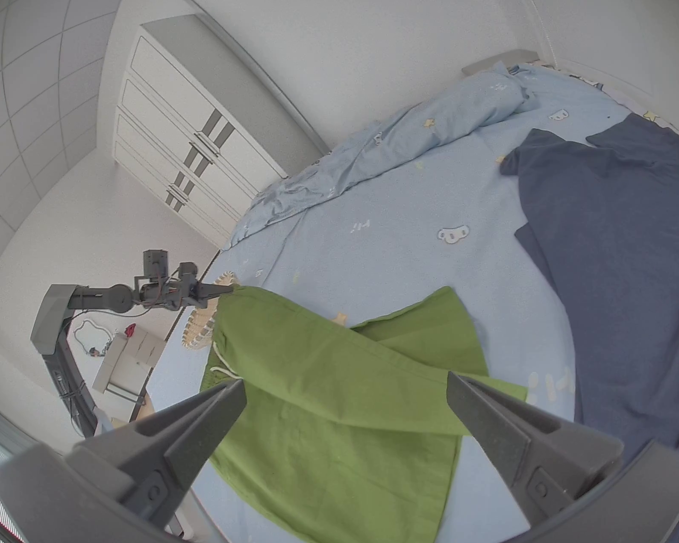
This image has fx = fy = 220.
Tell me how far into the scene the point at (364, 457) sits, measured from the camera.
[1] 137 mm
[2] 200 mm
2
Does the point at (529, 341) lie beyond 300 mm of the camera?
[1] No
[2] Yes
1
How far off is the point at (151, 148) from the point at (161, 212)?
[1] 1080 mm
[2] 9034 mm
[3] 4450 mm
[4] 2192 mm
1
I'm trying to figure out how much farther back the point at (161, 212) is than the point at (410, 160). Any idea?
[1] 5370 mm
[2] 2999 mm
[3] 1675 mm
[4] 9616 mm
3
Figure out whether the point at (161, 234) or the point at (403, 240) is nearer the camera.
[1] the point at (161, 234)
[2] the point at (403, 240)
2
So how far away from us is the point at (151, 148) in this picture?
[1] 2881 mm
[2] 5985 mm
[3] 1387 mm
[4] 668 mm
3
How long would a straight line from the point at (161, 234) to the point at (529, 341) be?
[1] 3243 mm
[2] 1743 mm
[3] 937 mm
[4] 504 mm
1
